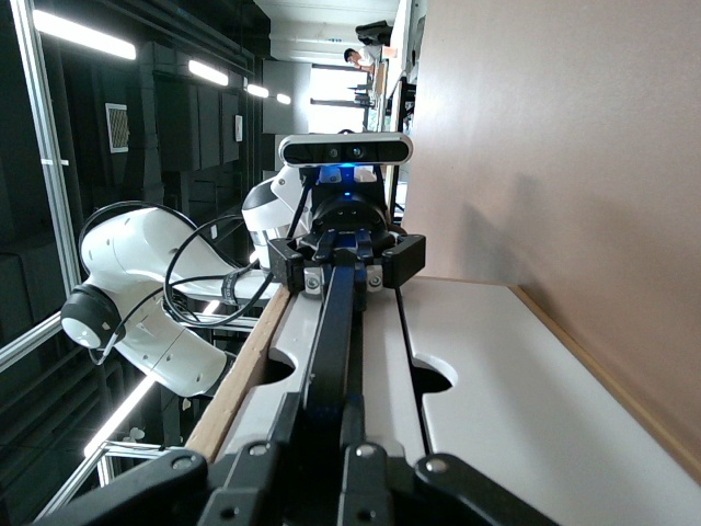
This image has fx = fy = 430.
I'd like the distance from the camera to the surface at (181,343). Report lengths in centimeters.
69.2
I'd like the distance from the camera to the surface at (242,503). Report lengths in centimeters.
9.0
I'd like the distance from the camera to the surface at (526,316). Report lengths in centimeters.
30.5
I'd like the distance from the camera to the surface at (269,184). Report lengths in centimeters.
47.7
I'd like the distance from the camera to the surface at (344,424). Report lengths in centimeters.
13.7
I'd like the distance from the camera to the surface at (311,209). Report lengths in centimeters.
37.4
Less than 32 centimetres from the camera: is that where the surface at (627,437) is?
Yes.
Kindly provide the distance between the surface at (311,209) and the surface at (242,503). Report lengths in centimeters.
30.1
